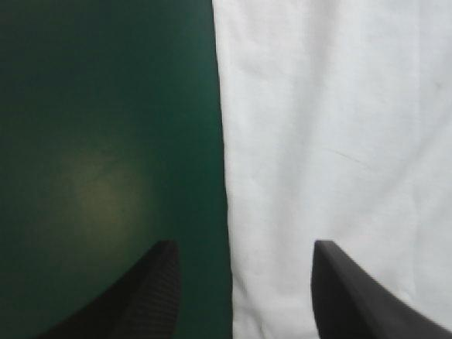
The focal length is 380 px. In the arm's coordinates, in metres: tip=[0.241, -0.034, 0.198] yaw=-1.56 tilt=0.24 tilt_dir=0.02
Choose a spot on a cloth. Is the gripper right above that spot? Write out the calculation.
Cloth: at (358, 107)
Going straight down, the gripper lands at: (247, 194)
Gap right in the image ≈ 0.070 m
Gap up in the image ≈ 0.051 m
Image right, in the arm's axes = (cos(yaw), sin(yaw)) = (cos(-1.56), sin(-1.56)) = (0.011, -1.000)
Image up, in the arm's axes = (-sin(yaw), cos(yaw)) = (1.000, 0.011)
Move = gap right × image right + gap up × image up = 0.070 × (0.011, -1.000) + 0.051 × (1.000, 0.011) = (0.052, -0.069) m
New position = tip + move = (0.241, -0.034) + (0.052, -0.069) = (0.293, -0.103) m
Length of the move = √(0.052² + (-0.069)²) = 0.086 m
Lined up (within 0.02 m)? 0.086 ≥ 0.02, so no
